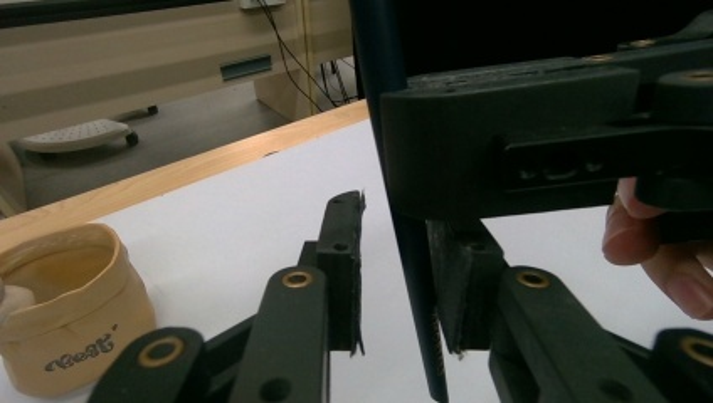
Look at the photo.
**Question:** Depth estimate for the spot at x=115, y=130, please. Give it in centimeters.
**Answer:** 159 centimeters.

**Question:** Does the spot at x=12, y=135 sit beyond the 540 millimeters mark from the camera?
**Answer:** Yes.

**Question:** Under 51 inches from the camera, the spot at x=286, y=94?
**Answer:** No.

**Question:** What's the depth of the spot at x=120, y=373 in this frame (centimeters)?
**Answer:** 6 centimeters.

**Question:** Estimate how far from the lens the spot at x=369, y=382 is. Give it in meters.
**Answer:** 0.23 meters.

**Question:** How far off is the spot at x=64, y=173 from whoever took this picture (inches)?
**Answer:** 60 inches.

